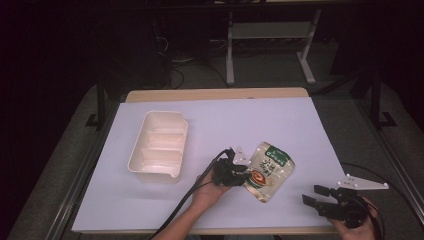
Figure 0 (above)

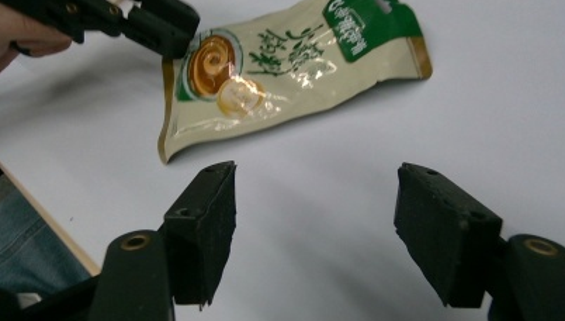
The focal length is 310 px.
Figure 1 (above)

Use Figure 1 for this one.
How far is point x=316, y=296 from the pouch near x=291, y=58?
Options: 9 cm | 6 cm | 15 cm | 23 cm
15 cm

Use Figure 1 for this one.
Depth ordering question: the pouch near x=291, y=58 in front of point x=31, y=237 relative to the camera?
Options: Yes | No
Yes

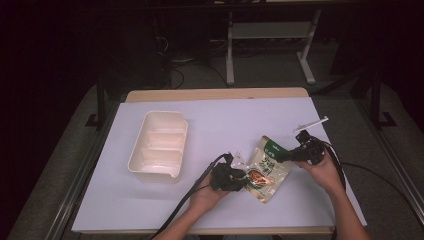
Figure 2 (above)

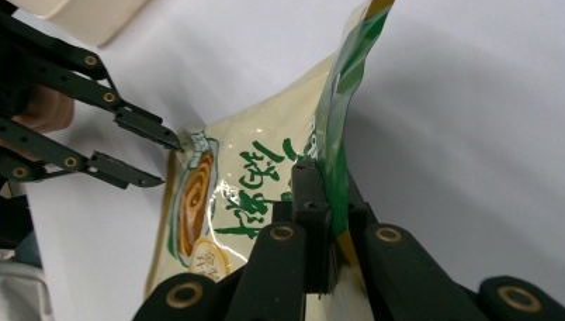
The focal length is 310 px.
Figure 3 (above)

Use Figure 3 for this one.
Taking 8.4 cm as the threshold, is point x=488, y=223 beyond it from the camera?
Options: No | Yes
Yes

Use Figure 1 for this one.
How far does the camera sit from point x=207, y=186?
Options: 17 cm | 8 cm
8 cm

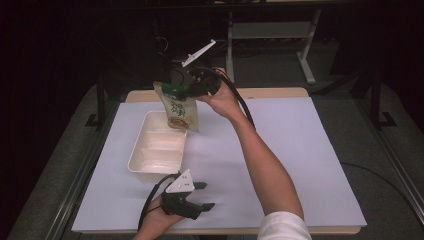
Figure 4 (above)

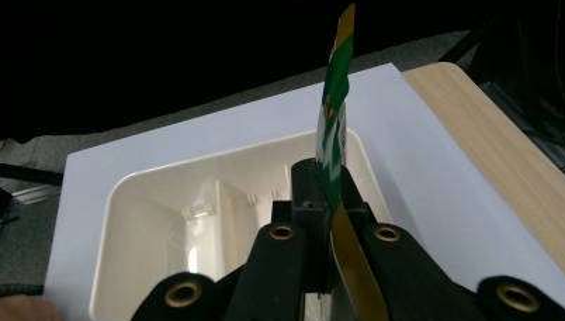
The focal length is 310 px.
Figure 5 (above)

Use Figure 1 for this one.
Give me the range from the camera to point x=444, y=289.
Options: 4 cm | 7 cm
7 cm

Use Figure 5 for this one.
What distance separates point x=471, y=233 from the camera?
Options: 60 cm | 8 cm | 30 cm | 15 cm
30 cm

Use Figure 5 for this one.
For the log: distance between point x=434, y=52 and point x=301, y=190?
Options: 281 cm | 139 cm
139 cm

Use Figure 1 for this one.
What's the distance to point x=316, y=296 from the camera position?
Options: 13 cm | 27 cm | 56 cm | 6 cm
13 cm

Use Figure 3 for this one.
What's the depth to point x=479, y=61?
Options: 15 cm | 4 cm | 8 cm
15 cm

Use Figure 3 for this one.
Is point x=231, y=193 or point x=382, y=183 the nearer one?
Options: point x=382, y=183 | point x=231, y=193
point x=382, y=183

